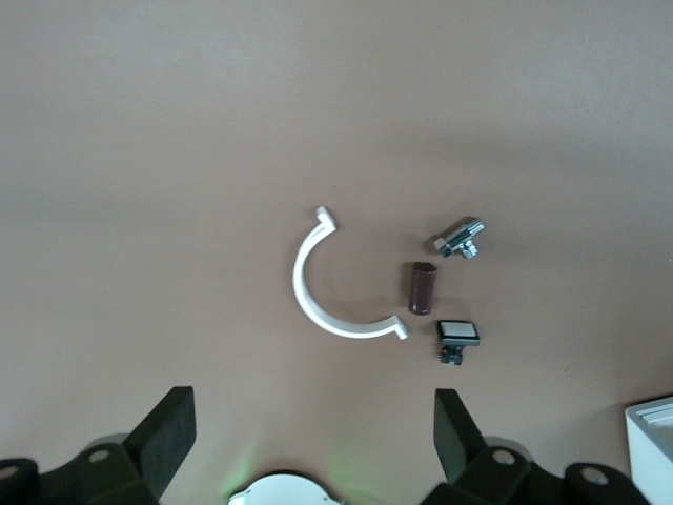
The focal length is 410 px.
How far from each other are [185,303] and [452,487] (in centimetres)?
50.4

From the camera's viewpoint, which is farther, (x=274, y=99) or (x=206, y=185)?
(x=206, y=185)

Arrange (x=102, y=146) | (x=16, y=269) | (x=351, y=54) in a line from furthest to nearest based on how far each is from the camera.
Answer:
1. (x=16, y=269)
2. (x=102, y=146)
3. (x=351, y=54)

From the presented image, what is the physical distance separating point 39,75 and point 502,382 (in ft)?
2.25

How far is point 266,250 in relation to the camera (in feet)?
1.66

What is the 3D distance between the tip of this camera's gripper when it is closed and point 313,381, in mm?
434

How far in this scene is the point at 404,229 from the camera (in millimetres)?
493

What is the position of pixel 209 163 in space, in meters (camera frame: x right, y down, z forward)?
(-0.149, -0.107, 0.466)

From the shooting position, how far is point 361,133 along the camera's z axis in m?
0.45

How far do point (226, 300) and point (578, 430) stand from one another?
0.56 meters

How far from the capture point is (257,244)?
19.80 inches

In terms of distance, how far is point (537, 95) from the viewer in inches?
17.08

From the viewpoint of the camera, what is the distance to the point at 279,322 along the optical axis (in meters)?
0.55

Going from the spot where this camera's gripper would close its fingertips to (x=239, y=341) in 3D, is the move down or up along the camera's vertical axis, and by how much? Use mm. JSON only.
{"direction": "down", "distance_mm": 53}

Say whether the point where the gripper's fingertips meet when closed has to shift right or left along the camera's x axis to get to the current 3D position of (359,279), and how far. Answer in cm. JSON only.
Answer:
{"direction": "right", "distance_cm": 3.5}

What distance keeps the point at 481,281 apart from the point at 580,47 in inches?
10.85

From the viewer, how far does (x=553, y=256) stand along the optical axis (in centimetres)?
50.5

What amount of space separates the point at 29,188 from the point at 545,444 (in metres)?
0.79

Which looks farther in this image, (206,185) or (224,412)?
(224,412)

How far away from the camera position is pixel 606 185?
47.1 cm

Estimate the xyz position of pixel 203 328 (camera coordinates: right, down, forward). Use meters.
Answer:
(-0.184, 0.097, 0.550)

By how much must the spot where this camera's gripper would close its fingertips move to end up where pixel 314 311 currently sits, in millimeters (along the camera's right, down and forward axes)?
(-21, 7, 353)

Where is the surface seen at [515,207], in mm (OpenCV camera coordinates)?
(209, -58, 482)

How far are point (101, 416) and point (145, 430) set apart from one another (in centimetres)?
60.9

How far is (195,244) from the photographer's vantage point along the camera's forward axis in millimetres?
504

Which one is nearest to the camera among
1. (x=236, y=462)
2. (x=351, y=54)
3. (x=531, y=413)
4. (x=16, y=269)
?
(x=351, y=54)
